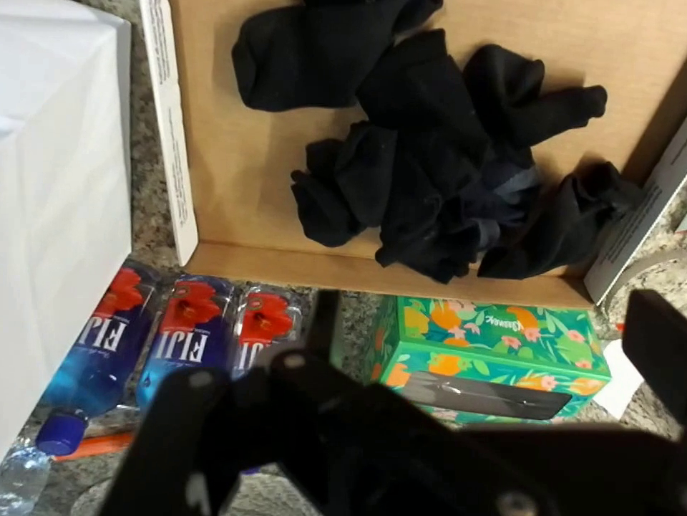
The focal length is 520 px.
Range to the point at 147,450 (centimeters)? Approximately 9.2 cm.
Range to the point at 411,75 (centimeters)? Approximately 36.4 cm.
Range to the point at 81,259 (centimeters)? Approximately 40.9 cm.
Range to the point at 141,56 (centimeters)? Approximately 38.8 cm.
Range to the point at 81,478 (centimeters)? Approximately 60.4 cm.
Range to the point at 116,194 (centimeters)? Approximately 44.1 cm.
